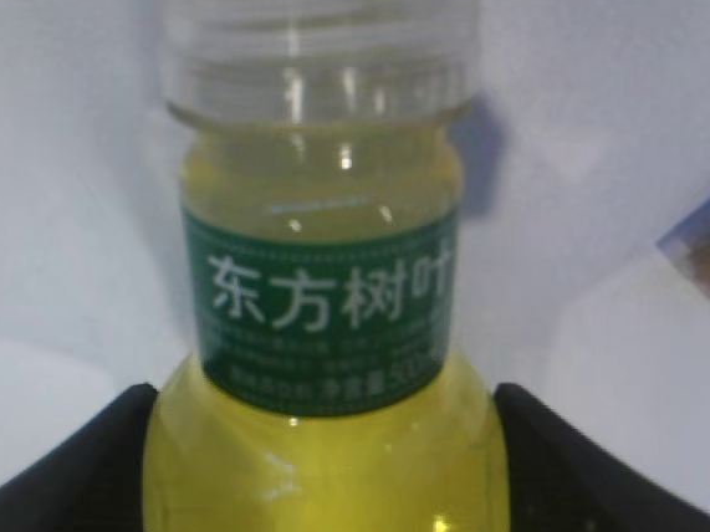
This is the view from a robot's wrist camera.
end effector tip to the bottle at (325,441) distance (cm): 3.9
